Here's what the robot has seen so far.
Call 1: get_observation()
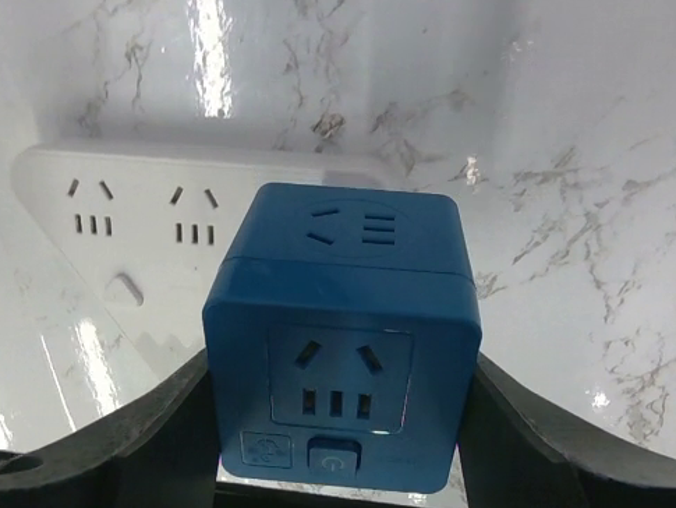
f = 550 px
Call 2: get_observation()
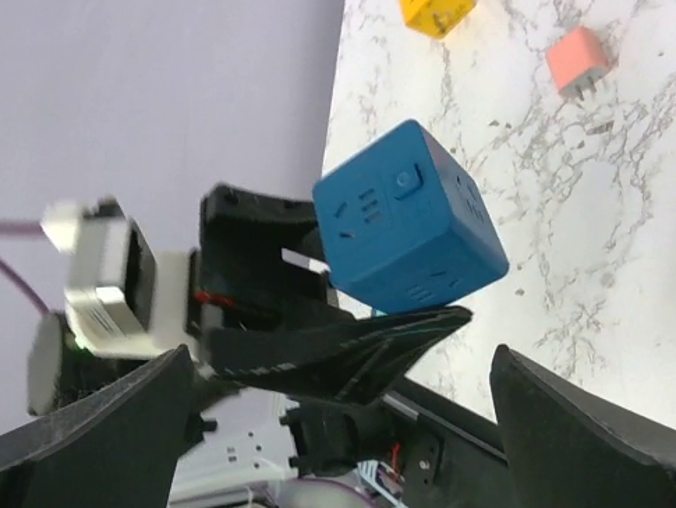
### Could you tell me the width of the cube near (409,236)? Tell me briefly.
The cube near (409,236): about 7.5 cm.

